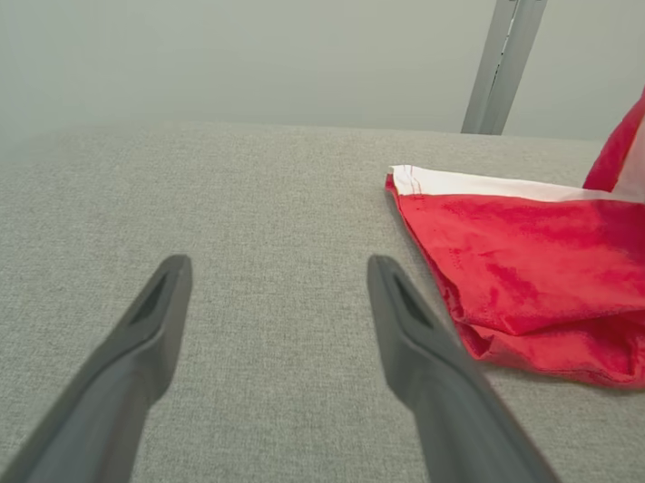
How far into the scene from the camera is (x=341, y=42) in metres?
0.720

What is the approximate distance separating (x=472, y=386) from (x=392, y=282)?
0.097 ft

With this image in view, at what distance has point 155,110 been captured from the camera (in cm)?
75.9

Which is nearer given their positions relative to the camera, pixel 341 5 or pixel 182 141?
pixel 182 141

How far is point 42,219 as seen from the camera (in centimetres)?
29.9

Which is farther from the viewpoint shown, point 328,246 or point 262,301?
point 328,246

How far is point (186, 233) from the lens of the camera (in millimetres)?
294

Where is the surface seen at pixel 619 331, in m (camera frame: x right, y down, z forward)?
(0.148, 0.045, 0.240)

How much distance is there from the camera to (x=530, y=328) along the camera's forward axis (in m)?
0.238

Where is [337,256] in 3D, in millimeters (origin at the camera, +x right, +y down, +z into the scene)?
(9, 10, 286)

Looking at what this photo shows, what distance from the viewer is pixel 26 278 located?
0.819 ft

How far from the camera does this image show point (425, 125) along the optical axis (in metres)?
0.811

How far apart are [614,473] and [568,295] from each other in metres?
0.084

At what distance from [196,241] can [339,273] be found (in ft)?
0.318

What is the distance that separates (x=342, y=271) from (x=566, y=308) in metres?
0.117

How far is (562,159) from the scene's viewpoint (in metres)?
0.449

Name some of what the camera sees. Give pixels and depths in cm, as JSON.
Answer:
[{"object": "garment", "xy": [586, 287], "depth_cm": 25.2}]

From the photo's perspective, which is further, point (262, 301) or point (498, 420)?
point (262, 301)
